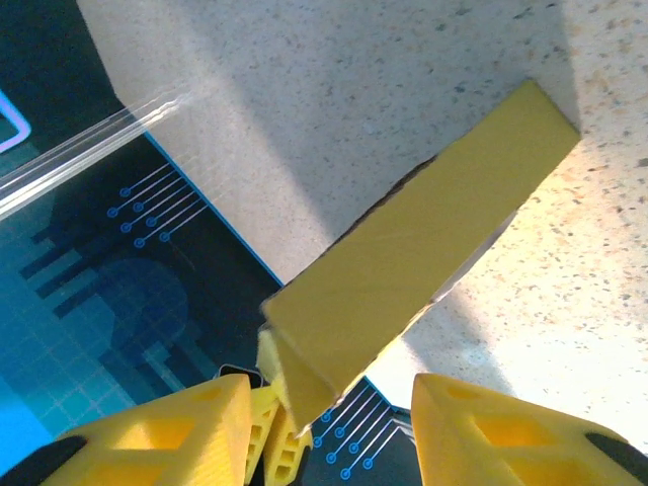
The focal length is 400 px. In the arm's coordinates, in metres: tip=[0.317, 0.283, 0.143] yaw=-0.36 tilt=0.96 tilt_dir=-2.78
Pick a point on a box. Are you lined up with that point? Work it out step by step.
Box: at (425, 253)
Going straight down, the gripper lands at: (600, 123)
Offset right in the picture ≈ -0.011 m
Offset up in the picture ≈ -0.003 m
Picture right, in the arm's axes = (cos(yaw), sin(yaw)) = (cos(-0.36), sin(-0.36)) = (0.936, -0.352)
Picture up, in the arm's axes = (-sin(yaw), cos(yaw)) = (0.352, 0.936)
Move = offset right × picture right + offset up × picture up = -0.011 × (0.936, -0.352) + (-0.003) × (0.352, 0.936) = (-0.011, 0.001) m
New position = tip + move = (0.317, 0.283) + (-0.011, 0.001) = (0.306, 0.284) m
Length of the move = √((-0.011)² + 0.001²) = 0.011 m
Lined up (within 0.02 m)? 0.011 < 0.02, so yes
